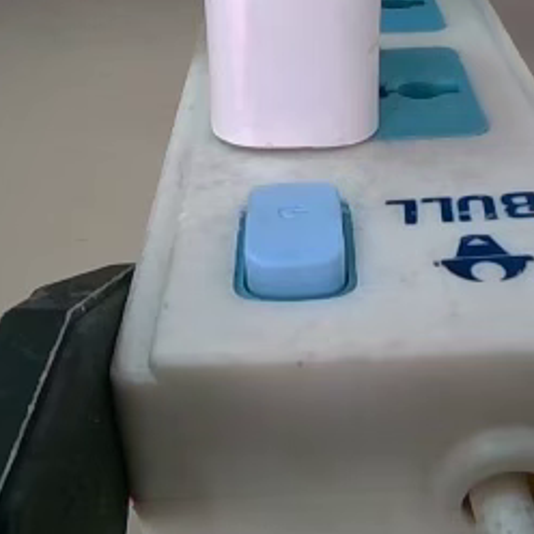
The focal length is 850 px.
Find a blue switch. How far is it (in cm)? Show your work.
Pixel: (289, 240)
Opposite edges: (237, 242), (352, 242)
Apparent size = 352 - 237 = 115 px
True size ≈ 1.2 cm
Depth = focal length · true size / apparent size = 850 · 1.2 / 115 = 8.9 cm
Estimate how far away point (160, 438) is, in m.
0.082
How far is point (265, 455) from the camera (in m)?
0.083
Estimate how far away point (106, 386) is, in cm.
8.1
